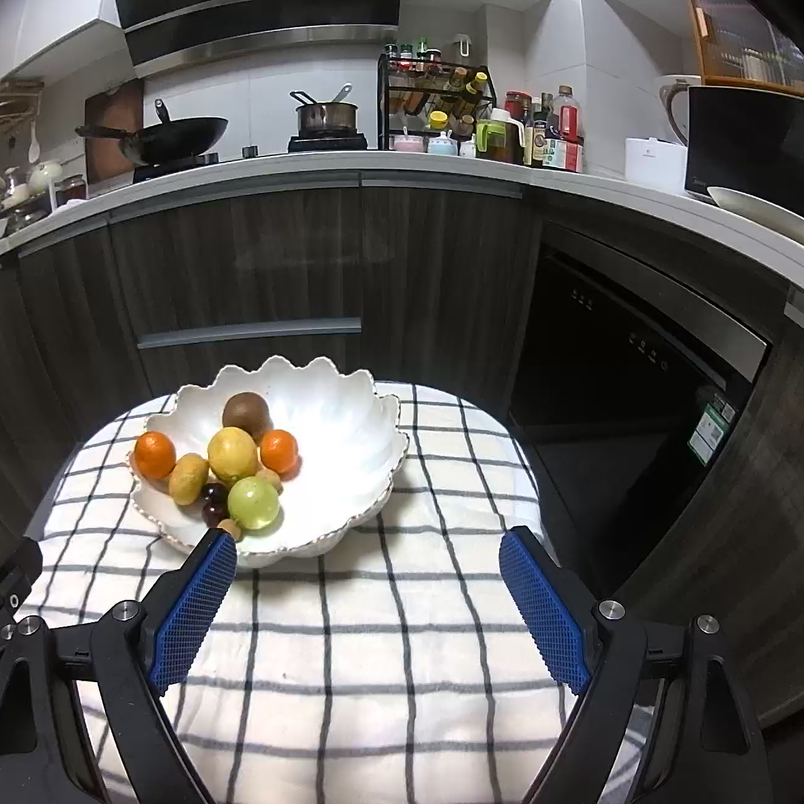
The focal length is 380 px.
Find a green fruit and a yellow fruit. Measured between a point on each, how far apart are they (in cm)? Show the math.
Green fruit: at (253, 501), depth ≈ 32.3 cm
Yellow fruit: at (187, 478), depth ≈ 32.0 cm
Gap in the image plane ≈ 6.6 cm
Depth gap = 32.3 − 32.0 = 0.3 cm
Distance = √(gap in the image plane² + depth gap²) = √(6.6² + 0.3²) = 6.6 cm
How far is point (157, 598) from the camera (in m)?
0.07
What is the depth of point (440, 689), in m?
0.23
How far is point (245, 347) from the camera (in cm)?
89.4
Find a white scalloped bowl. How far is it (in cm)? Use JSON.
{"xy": [346, 428], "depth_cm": 44.3}
